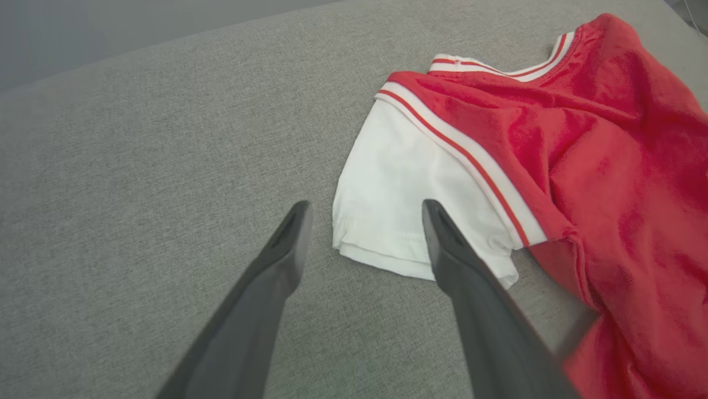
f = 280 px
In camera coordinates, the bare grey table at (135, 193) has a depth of 181 mm.
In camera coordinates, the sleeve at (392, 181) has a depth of 195 mm.
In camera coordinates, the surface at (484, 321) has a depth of 64 mm.
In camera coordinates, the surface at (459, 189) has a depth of 184 mm.
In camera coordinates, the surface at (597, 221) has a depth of 167 mm.
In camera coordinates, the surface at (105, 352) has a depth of 153 mm.
